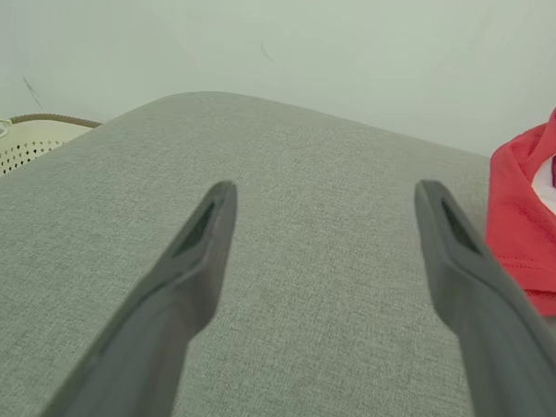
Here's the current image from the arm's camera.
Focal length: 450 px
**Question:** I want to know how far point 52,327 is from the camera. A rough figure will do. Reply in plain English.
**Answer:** The distance from the camera to point 52,327 is 25 cm.

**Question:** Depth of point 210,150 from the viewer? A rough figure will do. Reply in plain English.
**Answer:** The z-distance from the camera to point 210,150 is 39 cm.

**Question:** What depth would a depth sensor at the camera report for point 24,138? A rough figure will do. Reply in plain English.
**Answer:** From where the picture was taken, point 24,138 is about 83 cm away.

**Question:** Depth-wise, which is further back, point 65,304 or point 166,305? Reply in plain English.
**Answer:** Of point 65,304 and point 166,305, the more distant from the viewpoint is point 65,304.

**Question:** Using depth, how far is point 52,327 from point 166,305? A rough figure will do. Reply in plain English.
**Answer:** The straight-line distance between point 52,327 and point 166,305 is 20 cm.

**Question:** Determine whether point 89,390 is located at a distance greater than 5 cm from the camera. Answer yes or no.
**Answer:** yes

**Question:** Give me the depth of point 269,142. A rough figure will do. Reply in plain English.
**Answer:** The z-distance from the camera to point 269,142 is 41 cm.

